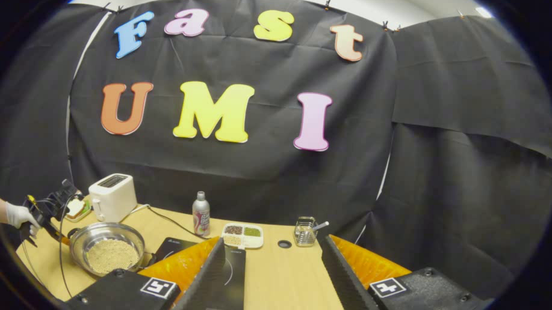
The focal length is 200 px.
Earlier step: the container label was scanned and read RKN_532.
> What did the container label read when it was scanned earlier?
RKN_532
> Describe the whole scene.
A gripper with orange and black fingers reaches toward a light wooden table holding a white appliance, a metal pan, a bottle and a divided tray. Behind the table hangs a black cloth backdrop with large colourful letters spelling "Fast UMI". A gloved hand can be seen at the left edge.
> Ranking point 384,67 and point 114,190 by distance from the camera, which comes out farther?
point 384,67
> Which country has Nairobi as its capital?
Kenya
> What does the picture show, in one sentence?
It shows a gripper's view of a wooden table with a few kitchen-style items, set in front of a black curtain decorated with colourful letters.
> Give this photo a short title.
Gripper over a tabletop workspace
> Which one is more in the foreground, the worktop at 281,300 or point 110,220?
worktop at 281,300
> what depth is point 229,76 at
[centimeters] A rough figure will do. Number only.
81
